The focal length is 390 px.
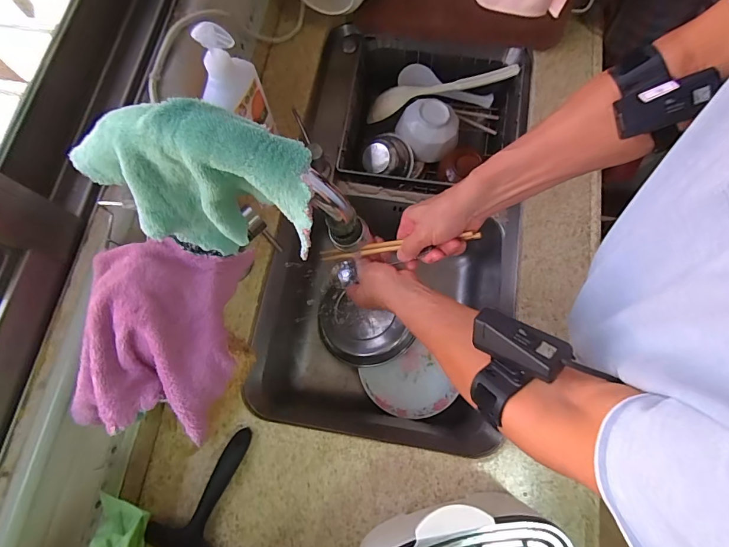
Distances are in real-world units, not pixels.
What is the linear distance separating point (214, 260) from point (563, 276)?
48.7cm

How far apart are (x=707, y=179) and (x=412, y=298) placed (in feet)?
0.907

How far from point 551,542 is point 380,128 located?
0.695m

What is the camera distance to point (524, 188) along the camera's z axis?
0.425 meters

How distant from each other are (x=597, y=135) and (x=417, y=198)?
31.7 centimetres

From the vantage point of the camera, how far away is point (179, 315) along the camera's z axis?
13.96 inches

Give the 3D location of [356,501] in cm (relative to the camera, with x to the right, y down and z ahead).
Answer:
(-1.0, 29.5, 50.7)

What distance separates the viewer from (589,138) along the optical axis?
37.6 cm

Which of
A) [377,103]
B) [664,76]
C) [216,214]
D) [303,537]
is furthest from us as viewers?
[377,103]

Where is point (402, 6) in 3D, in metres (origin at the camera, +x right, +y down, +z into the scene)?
(0.063, -0.446, 0.655)

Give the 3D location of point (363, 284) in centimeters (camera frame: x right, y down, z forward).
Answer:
(-0.2, 1.4, 50.7)

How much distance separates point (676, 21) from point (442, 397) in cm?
70.9

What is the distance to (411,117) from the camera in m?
0.743

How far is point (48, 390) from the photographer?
1.237 feet

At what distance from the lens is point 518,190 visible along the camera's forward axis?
427 millimetres

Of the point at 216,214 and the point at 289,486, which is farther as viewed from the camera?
the point at 289,486

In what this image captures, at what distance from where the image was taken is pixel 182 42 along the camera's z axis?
0.497 metres

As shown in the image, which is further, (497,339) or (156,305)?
(156,305)

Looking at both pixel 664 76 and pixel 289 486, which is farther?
pixel 289 486

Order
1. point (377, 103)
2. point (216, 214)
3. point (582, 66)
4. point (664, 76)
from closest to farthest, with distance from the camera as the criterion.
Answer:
point (216, 214) < point (664, 76) < point (582, 66) < point (377, 103)

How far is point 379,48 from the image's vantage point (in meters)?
0.753

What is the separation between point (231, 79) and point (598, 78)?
0.393 m

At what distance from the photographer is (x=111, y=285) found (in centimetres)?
34.1
